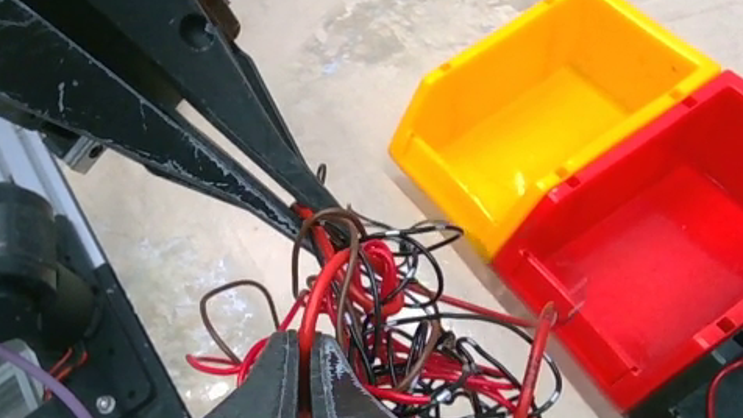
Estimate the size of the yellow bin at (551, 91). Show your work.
Actual size ≈ 18.2 cm
Edge pixels: (427, 192), (645, 15)
Size in pixels = sqrt((645 - 427)^2 + (192 - 15)^2) = 281 px
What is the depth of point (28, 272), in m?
0.369
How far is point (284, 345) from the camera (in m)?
0.131
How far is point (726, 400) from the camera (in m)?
0.362
